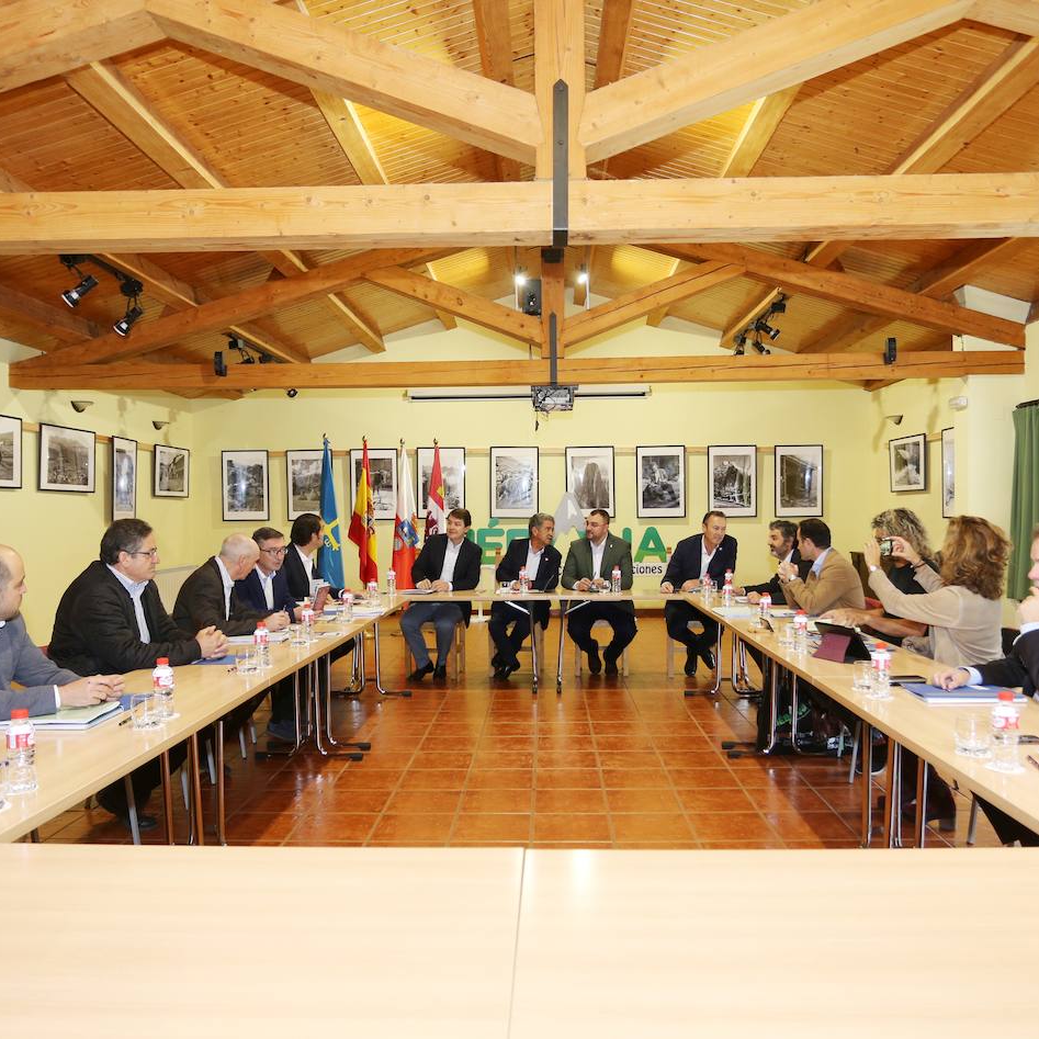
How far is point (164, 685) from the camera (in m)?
2.70
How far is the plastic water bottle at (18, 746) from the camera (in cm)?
201.0
